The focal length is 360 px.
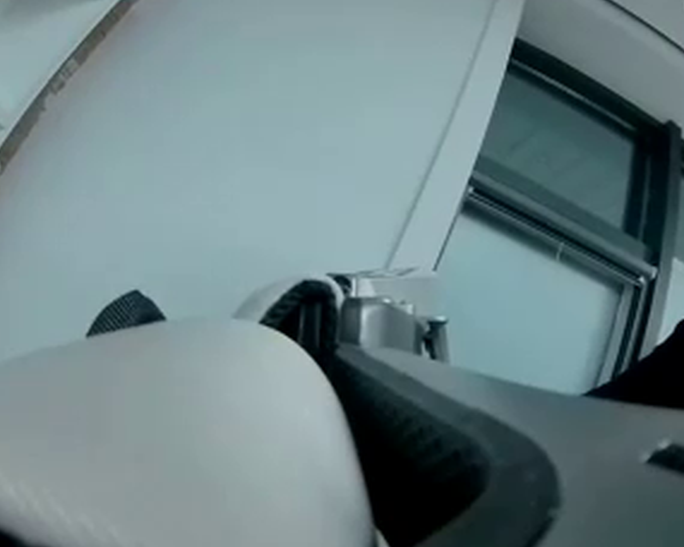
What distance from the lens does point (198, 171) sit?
80.7 cm

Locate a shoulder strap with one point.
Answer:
(128, 485)

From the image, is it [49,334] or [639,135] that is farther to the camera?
[639,135]

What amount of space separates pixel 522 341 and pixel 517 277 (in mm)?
220

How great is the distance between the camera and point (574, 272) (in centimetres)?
124.3

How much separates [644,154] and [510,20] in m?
1.039

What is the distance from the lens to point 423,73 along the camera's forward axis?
2.892ft

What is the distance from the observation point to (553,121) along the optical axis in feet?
4.476

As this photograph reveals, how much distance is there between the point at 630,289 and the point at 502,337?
1.892ft

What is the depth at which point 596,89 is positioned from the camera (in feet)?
4.199

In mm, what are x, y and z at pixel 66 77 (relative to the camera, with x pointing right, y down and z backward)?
(-806, -522, -775)

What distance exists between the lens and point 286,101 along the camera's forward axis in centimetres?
83.8

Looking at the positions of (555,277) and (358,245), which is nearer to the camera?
(358,245)

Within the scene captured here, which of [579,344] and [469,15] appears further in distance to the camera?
[579,344]

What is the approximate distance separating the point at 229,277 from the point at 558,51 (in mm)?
1530

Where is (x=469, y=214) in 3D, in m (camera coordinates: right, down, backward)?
(0.440, -0.190, -1.216)

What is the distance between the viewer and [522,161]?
1.341 metres

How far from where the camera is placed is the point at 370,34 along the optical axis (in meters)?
0.875
